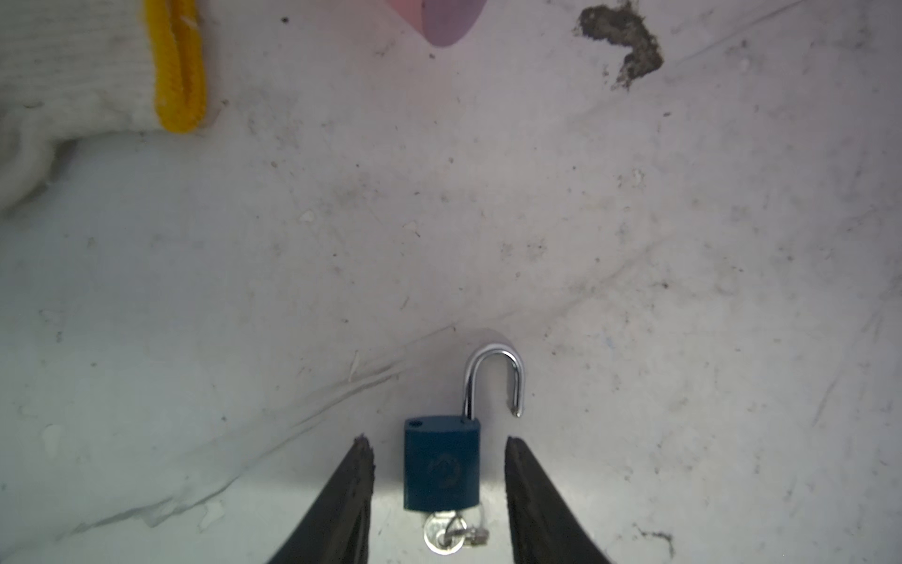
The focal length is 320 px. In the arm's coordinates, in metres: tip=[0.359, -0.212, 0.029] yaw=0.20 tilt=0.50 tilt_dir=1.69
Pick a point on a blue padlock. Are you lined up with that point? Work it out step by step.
Blue padlock: at (439, 437)
Going straight down, the gripper lands at: (439, 453)
Error right in the image: about 0.000 m
Error up in the image: about 0.004 m
Image right, in the arm's axes = (cos(yaw), sin(yaw)) = (cos(0.20), sin(0.20)) = (0.980, 0.199)
Image up, in the arm's axes = (-sin(yaw), cos(yaw)) = (-0.199, 0.980)
Move = error right * image right + error up * image up = 0.000 * (0.980, 0.199) + 0.004 * (-0.199, 0.980) = (-0.001, 0.004) m
Goal = tip + move = (0.359, -0.212) + (-0.001, 0.004) = (0.358, -0.208) m
Length of the move = sqrt((-0.001)^2 + 0.004^2) = 0.004 m
Lined up (within 0.02 m)? 0.004 < 0.02, so yes
